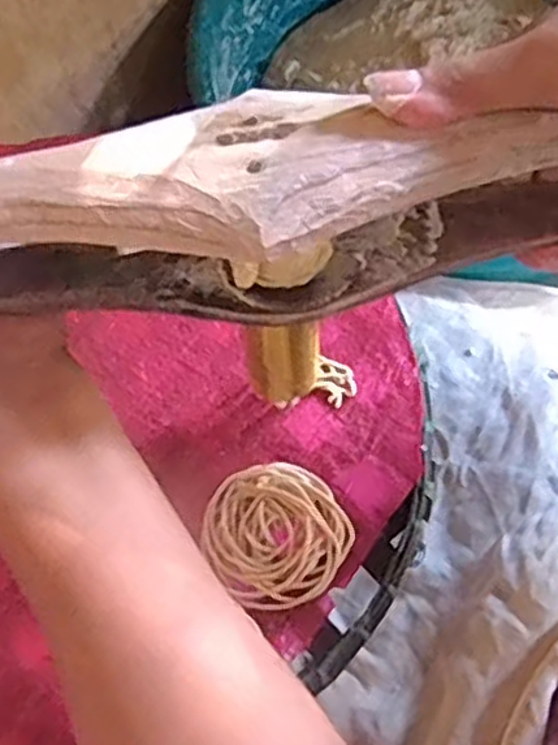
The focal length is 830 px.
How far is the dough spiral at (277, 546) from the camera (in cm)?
39.8
